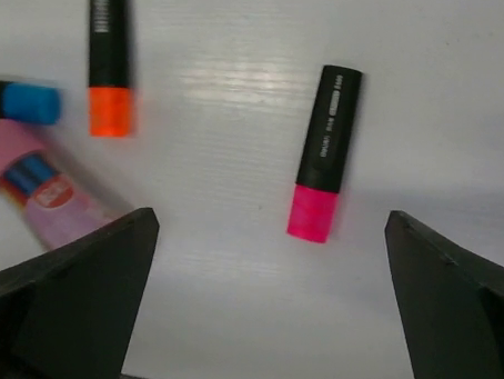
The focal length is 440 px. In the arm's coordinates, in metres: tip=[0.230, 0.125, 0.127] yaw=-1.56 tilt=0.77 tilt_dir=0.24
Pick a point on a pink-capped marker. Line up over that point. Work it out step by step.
Pink-capped marker: pixel (323, 151)
Where the gripper would land: (317, 173)
Offset right in the picture ≈ 0.003 m
Offset up in the picture ≈ 0.013 m
Picture right, in the arm's axes = (cos(yaw), sin(yaw)) = (cos(-1.56), sin(-1.56)) = (0.011, -1.000)
Picture up, in the arm's axes = (-sin(yaw), cos(yaw)) = (1.000, 0.011)
Move = offset right × picture right + offset up × picture up = 0.003 × (0.011, -1.000) + 0.013 × (1.000, 0.011) = (0.013, -0.003) m
Target = tip + move = (0.230, 0.125) + (0.013, -0.003) = (0.243, 0.122) m
Length of the move = √(0.013² + (-0.003)²) = 0.013 m
Already lined up (within 0.02 m)? 0.013 < 0.02, so yes
